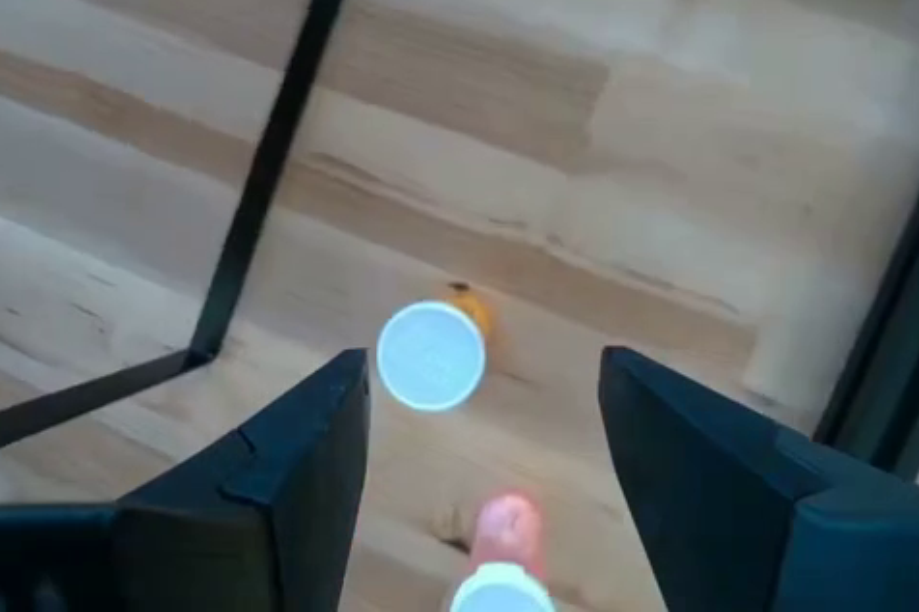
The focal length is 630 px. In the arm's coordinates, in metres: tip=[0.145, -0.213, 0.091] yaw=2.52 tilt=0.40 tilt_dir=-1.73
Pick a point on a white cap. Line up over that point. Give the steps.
White cap: at (429, 348)
Spot straight below the gripper: (523, 320)
Gap right in the picture ≈ -0.020 m
Gap up in the picture ≈ -0.002 m
Picture right, in the arm's axes = (cos(yaw), sin(yaw)) = (cos(2.52), sin(2.52)) = (-0.813, 0.582)
Picture up, in the arm's axes = (-sin(yaw), cos(yaw)) = (-0.582, -0.813)
Move = gap right × picture right + gap up × picture up = -0.020 × (-0.813, 0.582) + (-0.002) × (-0.582, -0.813) = (0.017, -0.010) m
New position = tip + move = (0.145, -0.213) + (0.017, -0.010) = (0.162, -0.223) m
Length of the move = √(0.017² + (-0.010)²) = 0.01972 m
Already lined up (within 0.02 m)? 0.01972 < 0.02, so yes
